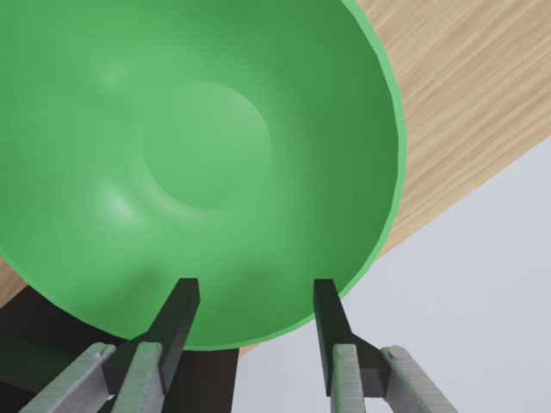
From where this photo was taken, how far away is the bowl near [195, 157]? 16.9 cm
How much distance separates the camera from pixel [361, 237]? 14.0 cm
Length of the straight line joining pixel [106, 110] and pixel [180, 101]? 3.5 cm
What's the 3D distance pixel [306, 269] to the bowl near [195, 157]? 8.1 cm
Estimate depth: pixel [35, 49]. 12.3 cm
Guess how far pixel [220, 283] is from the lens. 17.4 cm
